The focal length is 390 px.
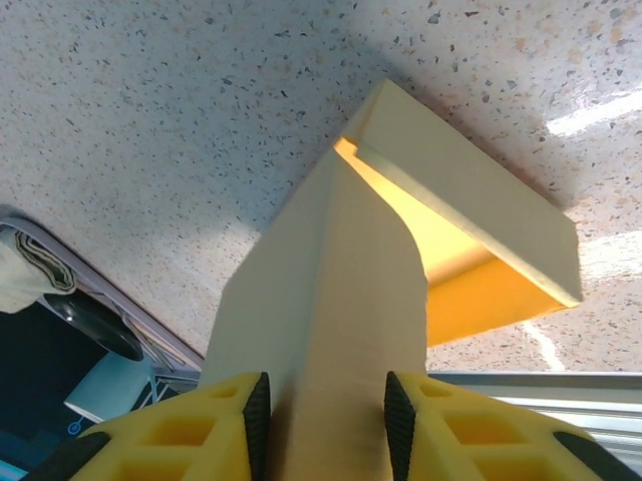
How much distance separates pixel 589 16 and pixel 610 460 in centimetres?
12.5

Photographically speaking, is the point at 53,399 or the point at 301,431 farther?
the point at 53,399

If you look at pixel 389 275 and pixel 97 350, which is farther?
pixel 97 350

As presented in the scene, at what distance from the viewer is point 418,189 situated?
0.123 metres

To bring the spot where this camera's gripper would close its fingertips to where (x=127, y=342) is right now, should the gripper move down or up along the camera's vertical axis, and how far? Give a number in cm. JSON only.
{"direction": "down", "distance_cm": 9.0}

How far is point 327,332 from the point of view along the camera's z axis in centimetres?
9.6

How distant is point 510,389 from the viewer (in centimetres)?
29.0

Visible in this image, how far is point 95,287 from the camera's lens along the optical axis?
0.427 m

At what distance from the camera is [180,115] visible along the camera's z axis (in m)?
0.212

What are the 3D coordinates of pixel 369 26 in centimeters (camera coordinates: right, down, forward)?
(1.7, -8.0, 14.4)

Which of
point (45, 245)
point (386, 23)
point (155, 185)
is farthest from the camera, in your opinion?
point (45, 245)

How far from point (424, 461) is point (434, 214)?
138 millimetres

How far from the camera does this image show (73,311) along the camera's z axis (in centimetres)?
49.3

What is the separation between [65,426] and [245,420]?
69.6 centimetres

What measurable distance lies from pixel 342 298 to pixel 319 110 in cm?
10.5

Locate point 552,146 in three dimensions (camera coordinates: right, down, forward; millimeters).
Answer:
(89, -38, 151)

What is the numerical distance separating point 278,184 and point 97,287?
30.8 centimetres

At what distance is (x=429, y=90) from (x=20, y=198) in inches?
15.46

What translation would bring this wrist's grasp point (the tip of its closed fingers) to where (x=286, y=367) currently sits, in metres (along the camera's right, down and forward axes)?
(-0.010, -0.004, 0.005)

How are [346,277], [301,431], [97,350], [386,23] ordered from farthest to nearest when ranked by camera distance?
[97,350]
[386,23]
[346,277]
[301,431]

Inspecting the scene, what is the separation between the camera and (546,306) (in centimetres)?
14.7

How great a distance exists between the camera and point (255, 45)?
0.544 ft

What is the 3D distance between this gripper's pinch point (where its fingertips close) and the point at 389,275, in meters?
0.041

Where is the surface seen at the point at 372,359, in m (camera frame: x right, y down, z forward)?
(0.013, 0.030, 0.101)

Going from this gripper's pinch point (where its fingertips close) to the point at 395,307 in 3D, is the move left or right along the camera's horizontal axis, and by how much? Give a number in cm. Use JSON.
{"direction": "right", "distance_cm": 2.0}

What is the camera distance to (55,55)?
0.213 meters

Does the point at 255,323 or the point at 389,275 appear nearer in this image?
the point at 389,275
